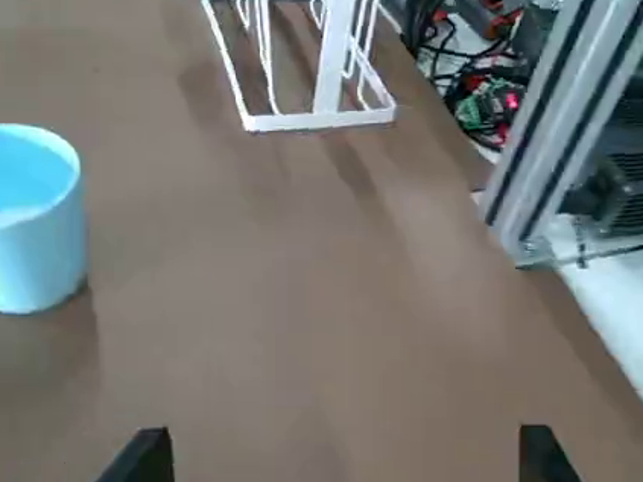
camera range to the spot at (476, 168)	48 centimetres.
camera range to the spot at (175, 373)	33 centimetres.
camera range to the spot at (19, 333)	34 centimetres.
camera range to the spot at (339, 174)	46 centimetres.
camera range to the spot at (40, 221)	30 centimetres.
